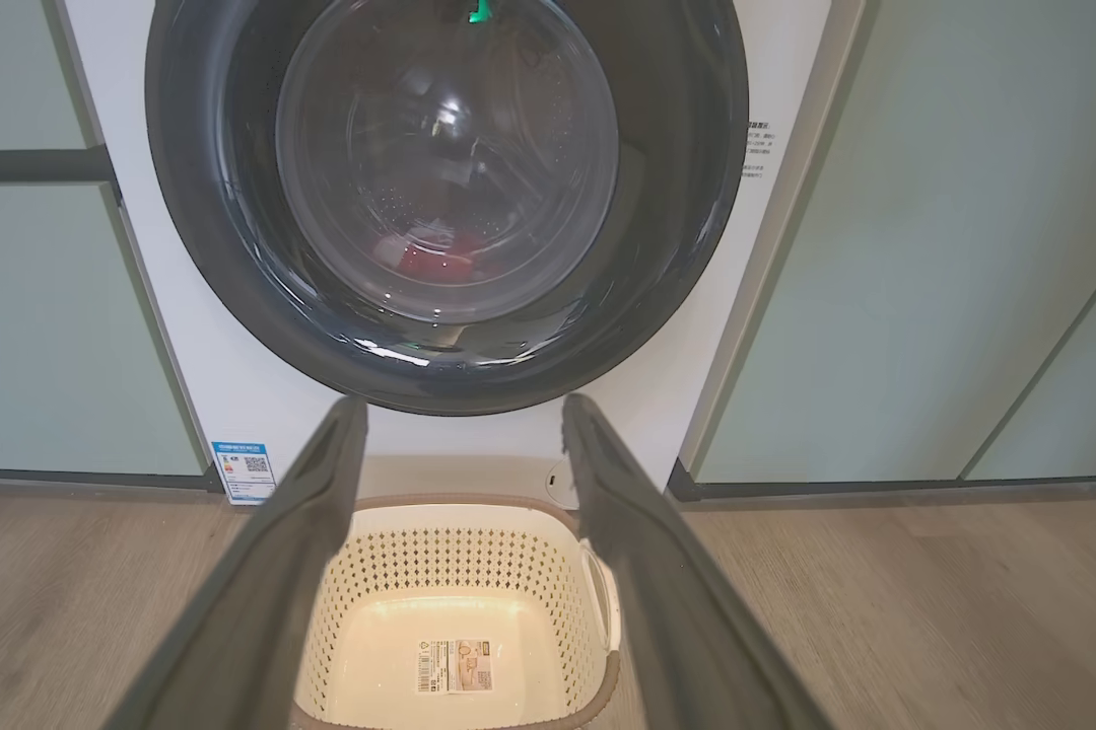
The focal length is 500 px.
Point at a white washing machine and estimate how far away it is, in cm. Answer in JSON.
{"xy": [429, 175], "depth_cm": 46.2}
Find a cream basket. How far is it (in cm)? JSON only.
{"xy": [453, 571], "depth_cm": 60.0}
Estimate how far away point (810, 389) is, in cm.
59.0
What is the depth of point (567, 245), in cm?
48.5
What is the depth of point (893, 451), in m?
0.66
